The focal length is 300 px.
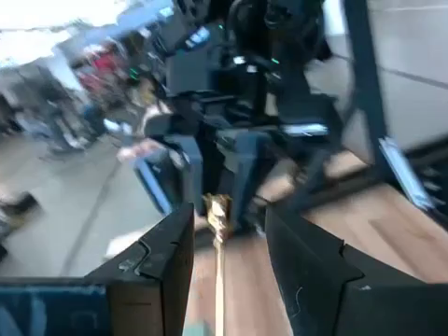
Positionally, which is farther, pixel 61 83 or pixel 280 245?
pixel 61 83

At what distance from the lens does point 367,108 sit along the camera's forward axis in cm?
63.6

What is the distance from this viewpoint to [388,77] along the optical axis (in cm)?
349.4

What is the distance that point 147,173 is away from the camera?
176.9cm

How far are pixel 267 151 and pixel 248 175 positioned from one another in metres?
0.03

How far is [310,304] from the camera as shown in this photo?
0.246 ft

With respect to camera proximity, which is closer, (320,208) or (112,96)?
(320,208)

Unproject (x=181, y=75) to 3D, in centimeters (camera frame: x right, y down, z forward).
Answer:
(-3.4, -7.4, 24.1)

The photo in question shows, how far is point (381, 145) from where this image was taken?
2.203 feet

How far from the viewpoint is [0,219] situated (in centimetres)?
349.4

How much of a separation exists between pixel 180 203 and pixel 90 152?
356.2 centimetres

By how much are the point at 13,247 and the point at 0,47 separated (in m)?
2.83

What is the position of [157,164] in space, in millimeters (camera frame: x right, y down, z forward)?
(-434, -21, 1964)

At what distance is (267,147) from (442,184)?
665 millimetres

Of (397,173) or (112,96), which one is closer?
(397,173)

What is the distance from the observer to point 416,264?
524 mm

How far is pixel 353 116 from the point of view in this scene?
0.65m
